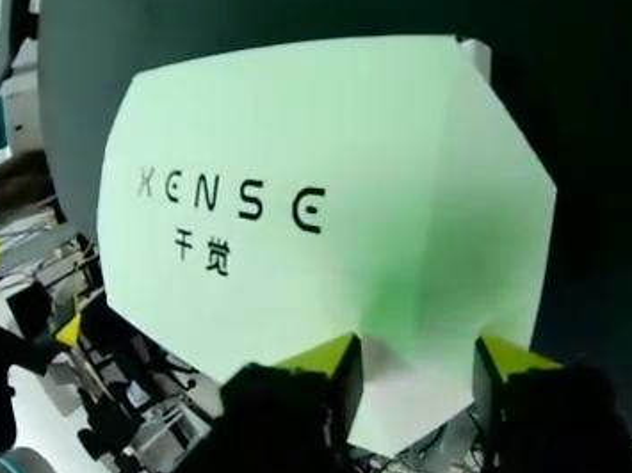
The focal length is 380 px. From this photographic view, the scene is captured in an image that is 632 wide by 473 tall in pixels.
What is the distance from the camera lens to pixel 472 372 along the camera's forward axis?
10.8cm

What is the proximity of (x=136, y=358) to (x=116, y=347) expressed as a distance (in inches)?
6.71

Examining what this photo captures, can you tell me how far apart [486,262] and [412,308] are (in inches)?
1.09

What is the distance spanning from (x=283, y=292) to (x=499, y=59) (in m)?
0.121

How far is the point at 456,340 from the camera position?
0.111m

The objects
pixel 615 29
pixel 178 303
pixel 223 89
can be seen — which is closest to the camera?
pixel 615 29

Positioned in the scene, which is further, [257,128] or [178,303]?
[178,303]

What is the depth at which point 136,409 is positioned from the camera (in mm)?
2186

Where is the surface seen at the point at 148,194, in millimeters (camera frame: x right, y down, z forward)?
(-88, -19, 180)

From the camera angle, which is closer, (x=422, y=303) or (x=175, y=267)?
(x=422, y=303)

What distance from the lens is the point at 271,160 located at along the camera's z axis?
13.1 centimetres

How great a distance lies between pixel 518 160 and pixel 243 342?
124mm

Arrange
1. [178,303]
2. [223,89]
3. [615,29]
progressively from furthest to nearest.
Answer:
[178,303], [223,89], [615,29]

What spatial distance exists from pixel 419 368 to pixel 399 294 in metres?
0.026

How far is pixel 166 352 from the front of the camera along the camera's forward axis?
2.610m

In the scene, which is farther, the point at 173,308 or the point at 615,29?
the point at 173,308

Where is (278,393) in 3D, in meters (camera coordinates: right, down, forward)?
(-0.010, 0.036, 0.081)

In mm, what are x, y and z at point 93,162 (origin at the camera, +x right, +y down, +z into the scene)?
(-277, -77, 389)

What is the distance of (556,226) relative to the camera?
0.437 ft

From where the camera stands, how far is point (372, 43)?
0.372 ft

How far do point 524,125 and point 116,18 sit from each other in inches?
13.86

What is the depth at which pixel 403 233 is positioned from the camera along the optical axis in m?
0.108

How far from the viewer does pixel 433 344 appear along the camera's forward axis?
0.112 meters
